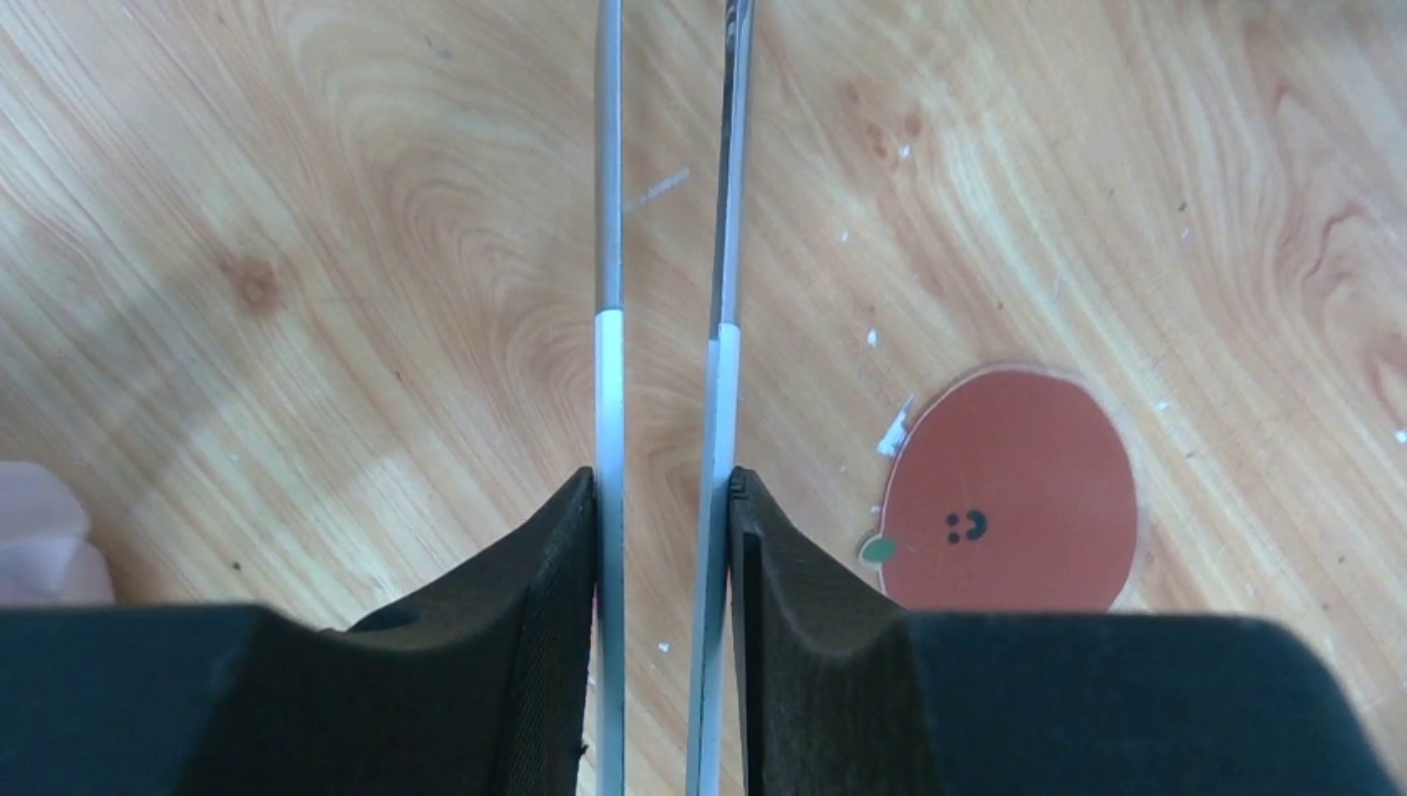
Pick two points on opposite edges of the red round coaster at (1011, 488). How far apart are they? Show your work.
Physical size: about 7.5 cm
Edges: (887, 486), (1138, 489)
Size in pixels = sqrt((1138 - 887)^2 + (489 - 486)^2) = 251 px
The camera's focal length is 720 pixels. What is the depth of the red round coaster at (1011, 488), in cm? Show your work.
Depth = focal length * physical size / size in pixels = 720 * 7.5 / 251 = 21.5 cm
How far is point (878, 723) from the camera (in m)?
0.04
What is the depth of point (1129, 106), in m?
0.20
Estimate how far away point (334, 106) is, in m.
0.18
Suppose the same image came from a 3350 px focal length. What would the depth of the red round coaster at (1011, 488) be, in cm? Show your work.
Depth = focal length * physical size / size in pixels = 3350 * 7.5 / 251 = 100.1 cm
